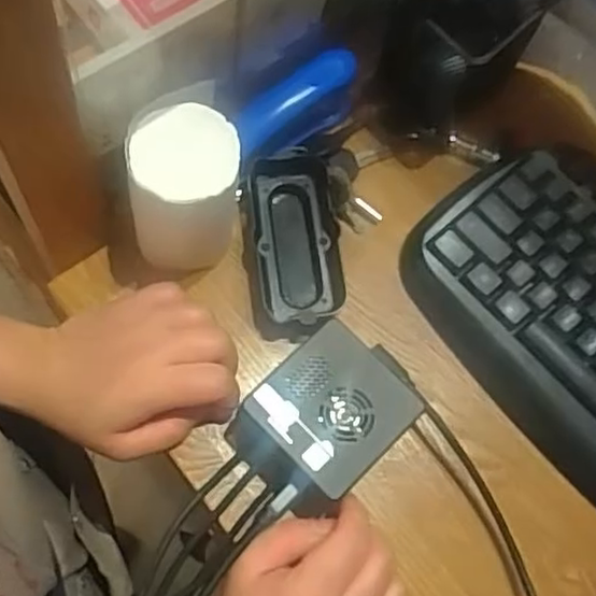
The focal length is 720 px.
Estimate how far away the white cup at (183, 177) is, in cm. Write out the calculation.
Opposite edges: (185, 102), (184, 272)
Physical size ≈ 9.9 cm
Size in pixels = √((185 − 184)² + (272 − 102)²) = 170 px
Distance from the camera = focal length × physical size / size in pixels = 720 × 9.9 / 170 = 41.9 cm
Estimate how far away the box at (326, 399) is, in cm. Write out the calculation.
Opposite edges: (351, 331), (237, 451)
Physical size ≈ 9.4 cm
Size in pixels = √((351 − 237)² + (451 − 331)²) = 166 px
Distance from the camera = focal length × physical size / size in pixels = 720 × 9.4 / 166 = 40.8 cm
